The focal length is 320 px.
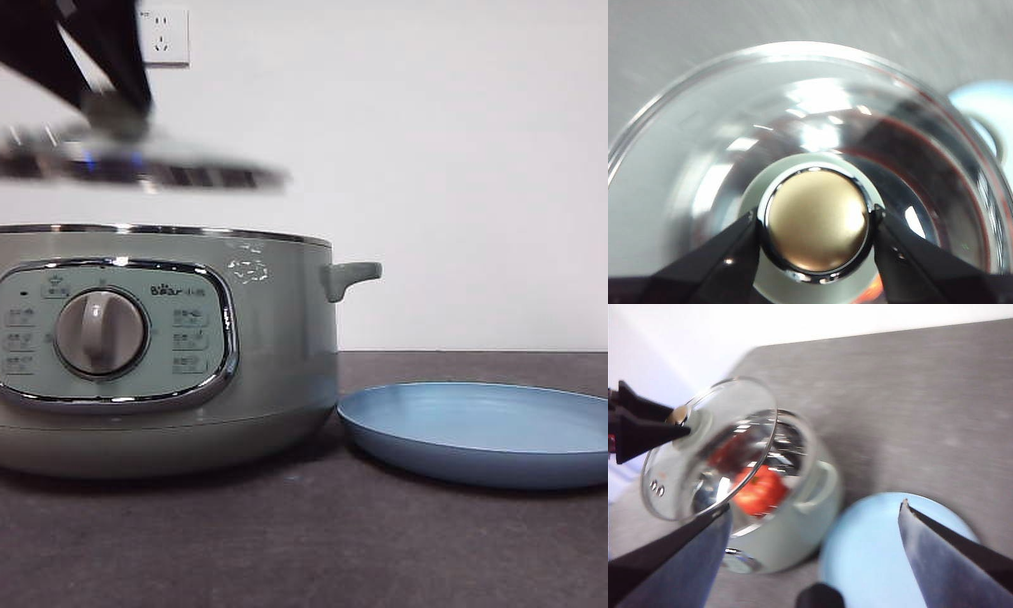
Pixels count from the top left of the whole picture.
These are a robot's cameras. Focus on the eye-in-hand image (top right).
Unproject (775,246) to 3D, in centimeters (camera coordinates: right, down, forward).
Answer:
(-1.2, 3.3, 11.2)

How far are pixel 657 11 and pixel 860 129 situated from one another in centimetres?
50.2

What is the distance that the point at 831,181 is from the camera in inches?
4.62

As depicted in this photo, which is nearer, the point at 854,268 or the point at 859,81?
the point at 854,268

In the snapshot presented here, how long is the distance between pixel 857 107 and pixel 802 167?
74 mm

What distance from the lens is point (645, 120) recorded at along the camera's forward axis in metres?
0.162

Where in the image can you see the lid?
(714, 144)

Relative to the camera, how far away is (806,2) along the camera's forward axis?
21.26 inches

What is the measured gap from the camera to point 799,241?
0.111 m

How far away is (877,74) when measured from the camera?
173 millimetres

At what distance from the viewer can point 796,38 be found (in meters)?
0.502

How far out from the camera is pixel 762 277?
0.399ft

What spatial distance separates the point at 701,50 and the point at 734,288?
46.6 centimetres

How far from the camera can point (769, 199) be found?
0.383ft

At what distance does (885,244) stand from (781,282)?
42mm

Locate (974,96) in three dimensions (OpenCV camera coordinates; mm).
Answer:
(230, -78, 442)

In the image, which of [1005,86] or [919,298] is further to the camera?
[1005,86]

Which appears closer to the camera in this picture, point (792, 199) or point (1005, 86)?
point (792, 199)
